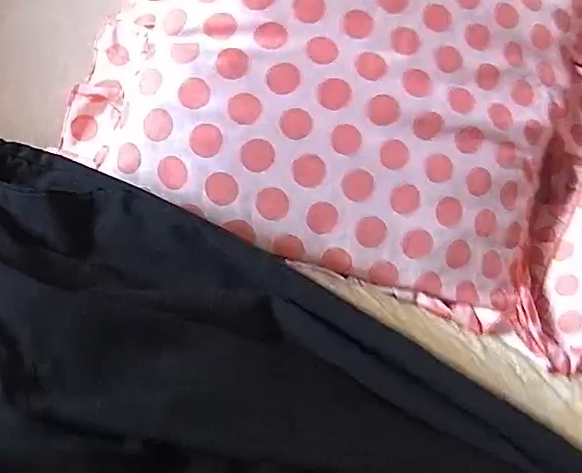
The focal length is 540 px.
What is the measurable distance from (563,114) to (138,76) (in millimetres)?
459

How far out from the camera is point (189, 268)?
37.1 cm

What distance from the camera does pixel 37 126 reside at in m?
0.57

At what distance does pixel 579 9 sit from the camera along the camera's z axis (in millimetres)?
509

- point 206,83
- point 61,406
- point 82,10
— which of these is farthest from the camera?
point 82,10

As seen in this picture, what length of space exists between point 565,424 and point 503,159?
25.0cm

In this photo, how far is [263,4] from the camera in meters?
0.45

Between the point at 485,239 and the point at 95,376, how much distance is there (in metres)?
0.39

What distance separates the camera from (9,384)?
21.1cm

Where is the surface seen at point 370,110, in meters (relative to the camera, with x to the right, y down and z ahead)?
(0.072, -0.113, 0.470)

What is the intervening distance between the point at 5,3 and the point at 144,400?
0.52m

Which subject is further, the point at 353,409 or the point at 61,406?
the point at 353,409

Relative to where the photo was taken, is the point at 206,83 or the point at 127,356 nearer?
the point at 127,356

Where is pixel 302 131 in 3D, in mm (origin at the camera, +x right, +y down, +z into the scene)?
(12, -91, 463)

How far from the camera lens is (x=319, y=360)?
1.033 feet

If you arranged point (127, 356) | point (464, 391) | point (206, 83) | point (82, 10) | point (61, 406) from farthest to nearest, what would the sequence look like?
point (82, 10) > point (206, 83) > point (464, 391) > point (127, 356) > point (61, 406)

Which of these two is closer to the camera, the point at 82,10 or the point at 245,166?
the point at 245,166

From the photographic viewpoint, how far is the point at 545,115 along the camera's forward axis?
0.51 metres

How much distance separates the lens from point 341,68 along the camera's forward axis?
1.523 feet

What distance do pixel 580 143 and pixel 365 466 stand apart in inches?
19.88

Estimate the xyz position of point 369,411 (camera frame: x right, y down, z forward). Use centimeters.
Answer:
(4.3, 9.1, 27.3)

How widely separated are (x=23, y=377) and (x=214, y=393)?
0.09 meters

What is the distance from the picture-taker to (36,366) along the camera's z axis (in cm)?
22.8
